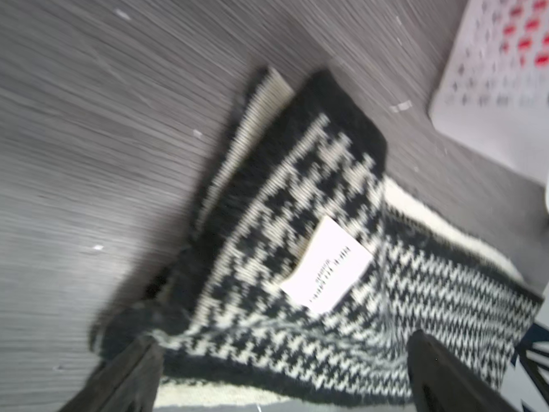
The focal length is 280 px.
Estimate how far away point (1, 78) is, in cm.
10.7
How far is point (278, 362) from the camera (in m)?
0.224
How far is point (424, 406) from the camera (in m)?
0.084
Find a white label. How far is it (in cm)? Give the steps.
Pixel: (333, 264)
Opposite edges: (304, 306), (349, 234)
Apparent size = √((349 - 304)² + (306 - 234)²) = 85 px
Real size ≈ 4.9 cm
Depth = focal length · real size / apparent size = 280 · 4.9 / 85 = 16.1 cm
